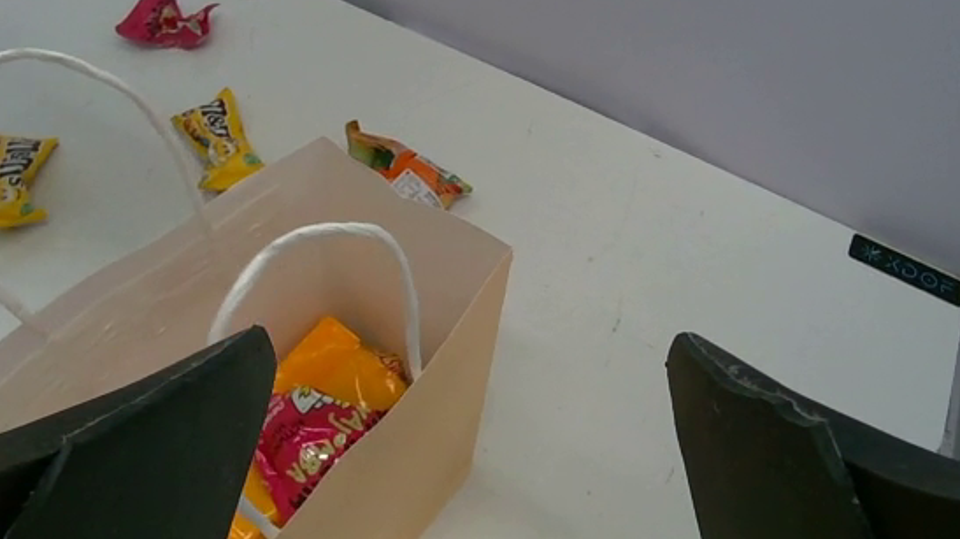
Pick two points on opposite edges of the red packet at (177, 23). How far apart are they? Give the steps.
Physical size ≈ 9.0 cm
Endpoints: (131, 12), (209, 31)
Size in the image = √((209 − 131)² + (31 − 12)²) = 80 px
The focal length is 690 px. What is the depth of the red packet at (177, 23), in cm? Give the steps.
Depth = focal length × physical size ÷ size in the image = 690 × 9.0 ÷ 80 = 77.6 cm
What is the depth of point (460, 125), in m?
0.71
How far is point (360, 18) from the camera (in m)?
0.80
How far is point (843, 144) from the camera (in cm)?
63.3
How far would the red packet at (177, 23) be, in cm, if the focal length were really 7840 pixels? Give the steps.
Depth = focal length × physical size ÷ size in the image = 7840 × 9.0 ÷ 80 = 882.0 cm
